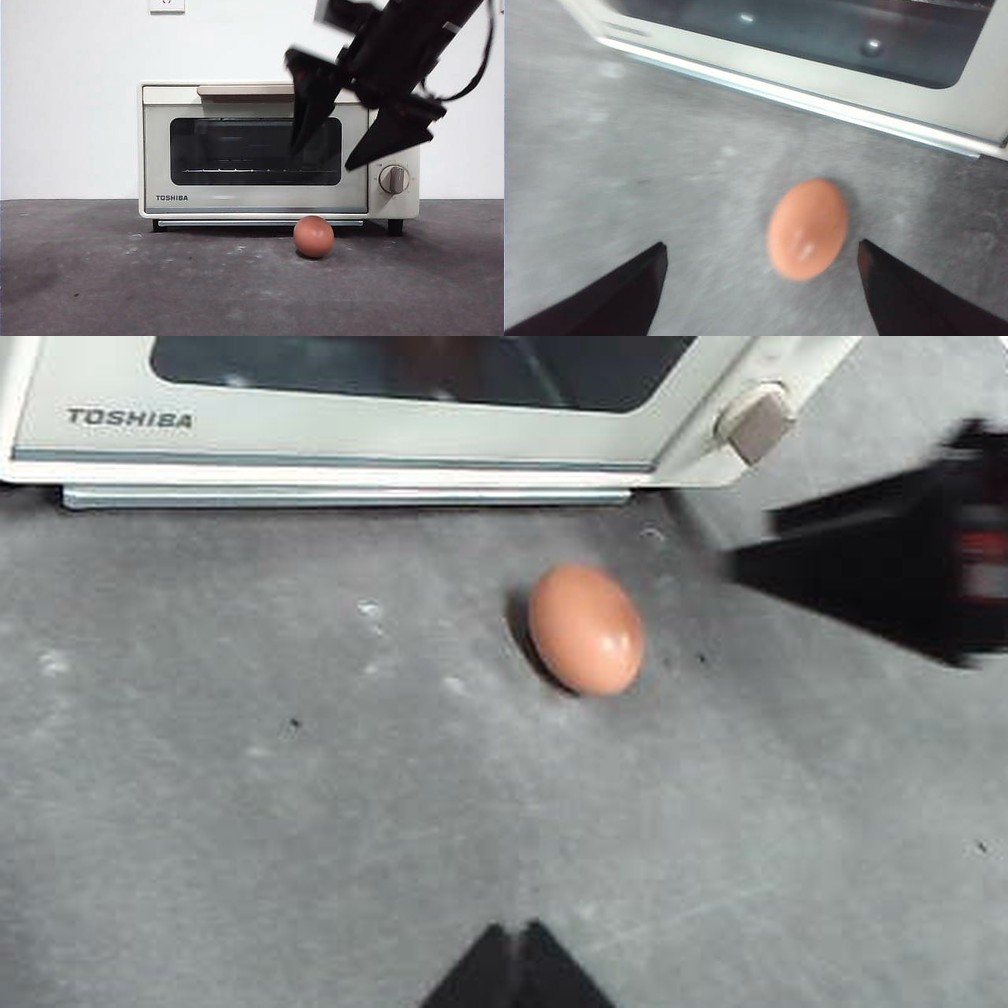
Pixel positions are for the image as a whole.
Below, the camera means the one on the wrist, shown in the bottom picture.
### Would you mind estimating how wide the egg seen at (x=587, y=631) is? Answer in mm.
About 45 millimeters across.

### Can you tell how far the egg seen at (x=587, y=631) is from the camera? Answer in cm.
46.2 centimeters, roughly.

